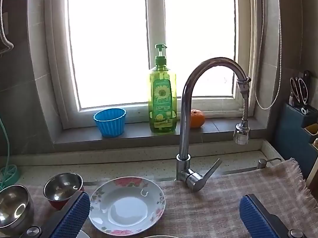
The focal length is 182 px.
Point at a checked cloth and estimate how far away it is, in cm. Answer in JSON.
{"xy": [221, 221], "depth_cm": 37.0}
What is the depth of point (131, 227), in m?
0.348
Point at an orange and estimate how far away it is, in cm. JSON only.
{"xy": [197, 118], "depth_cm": 59.9}
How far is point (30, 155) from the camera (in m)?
0.579
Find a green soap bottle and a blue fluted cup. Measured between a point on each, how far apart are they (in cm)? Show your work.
Green soap bottle: pixel (162, 94), depth ≈ 53.3 cm
Blue fluted cup: pixel (110, 121), depth ≈ 55.2 cm
Difference across the image ≈ 18.4 cm
Depth difference = 55.2 - 53.3 = 1.9 cm
Straight-line distance = √(difference across the image² + depth difference²) = √(18.4² + 1.9²) = 18.5 cm
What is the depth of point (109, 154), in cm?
59.7
